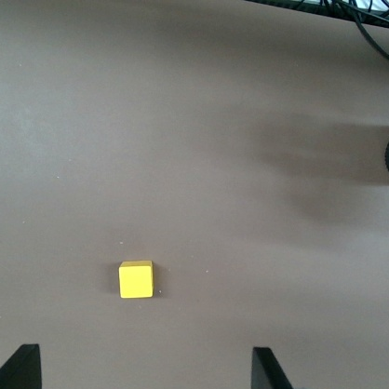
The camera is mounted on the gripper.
Sideways distance, fingertips to the block @ (x=135, y=279) in inches?
left: 1.7 inches

How far away along the pointing direction is the block @ (x=135, y=279) from the gripper fingertips in inches?
15.3 inches

